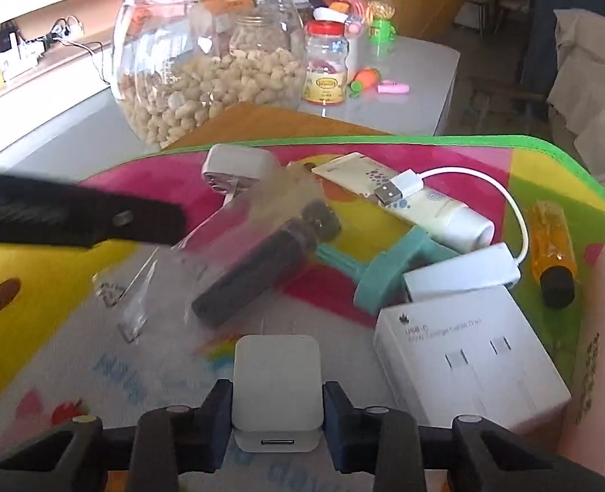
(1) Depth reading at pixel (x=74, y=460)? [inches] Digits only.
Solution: 2.4
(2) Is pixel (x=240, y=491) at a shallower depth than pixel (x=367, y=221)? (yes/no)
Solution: Yes
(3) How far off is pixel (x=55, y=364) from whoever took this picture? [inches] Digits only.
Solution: 6.7
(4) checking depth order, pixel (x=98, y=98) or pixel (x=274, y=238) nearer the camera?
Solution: pixel (x=274, y=238)
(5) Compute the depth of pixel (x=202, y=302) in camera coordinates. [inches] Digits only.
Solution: 7.7
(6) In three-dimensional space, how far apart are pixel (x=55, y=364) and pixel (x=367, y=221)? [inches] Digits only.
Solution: 7.6
